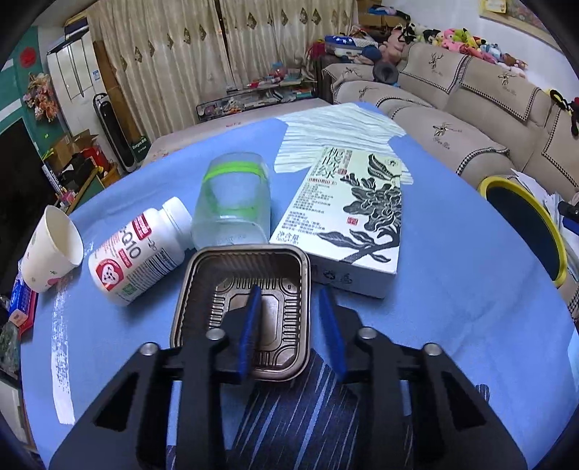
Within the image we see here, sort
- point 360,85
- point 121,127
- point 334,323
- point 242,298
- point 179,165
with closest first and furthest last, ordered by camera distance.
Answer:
point 334,323, point 242,298, point 179,165, point 360,85, point 121,127

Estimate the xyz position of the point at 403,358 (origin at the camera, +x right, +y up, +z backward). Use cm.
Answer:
(4.2, -4.4, -6.4)

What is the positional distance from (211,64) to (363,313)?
8.943 ft

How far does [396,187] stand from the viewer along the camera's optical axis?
14.0 centimetres

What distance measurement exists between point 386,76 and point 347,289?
2.121 meters

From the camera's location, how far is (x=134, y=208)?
196 millimetres

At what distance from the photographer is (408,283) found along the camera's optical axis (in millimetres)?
128

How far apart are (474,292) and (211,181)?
0.657 feet

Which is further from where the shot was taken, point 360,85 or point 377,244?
point 360,85

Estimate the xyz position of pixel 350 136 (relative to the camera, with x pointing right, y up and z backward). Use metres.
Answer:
(0.074, 0.120, -0.236)

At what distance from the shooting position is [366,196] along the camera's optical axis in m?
0.136

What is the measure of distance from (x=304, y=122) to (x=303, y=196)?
15.6cm

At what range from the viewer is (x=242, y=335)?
0.080m

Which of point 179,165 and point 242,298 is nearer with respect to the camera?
point 242,298

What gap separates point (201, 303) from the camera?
0.119m

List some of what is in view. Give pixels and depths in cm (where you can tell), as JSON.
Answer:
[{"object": "paper cup", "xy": [51, 250]}, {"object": "white pill bottle", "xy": [138, 250], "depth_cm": 11.5}, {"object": "bin", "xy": [528, 217]}, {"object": "brown plastic tray", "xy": [206, 289], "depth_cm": 12.6}]

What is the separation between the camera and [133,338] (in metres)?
0.116

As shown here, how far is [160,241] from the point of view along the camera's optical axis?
0.122 metres
